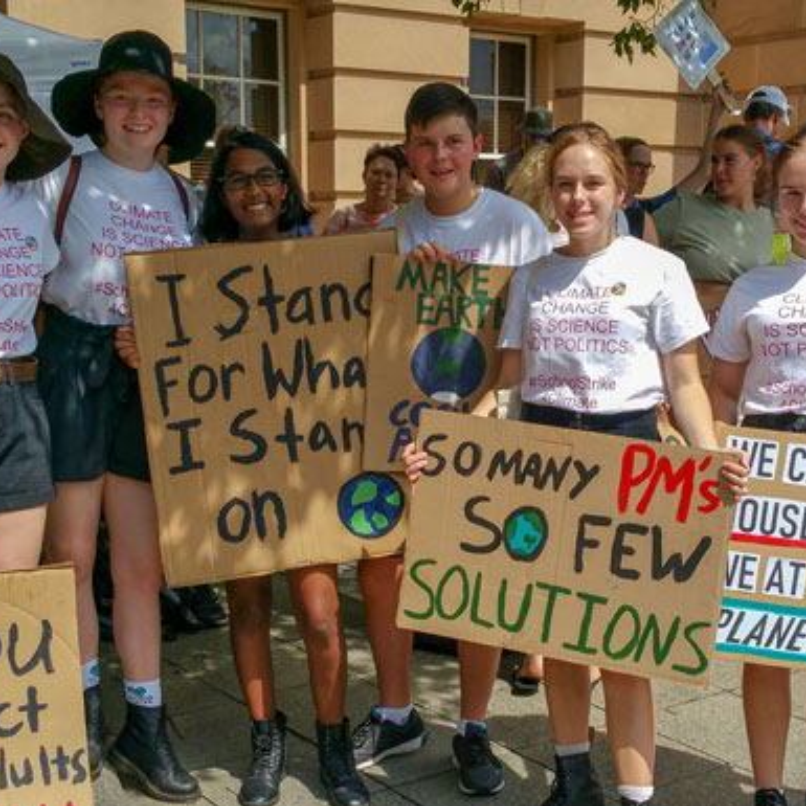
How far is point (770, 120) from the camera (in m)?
7.12
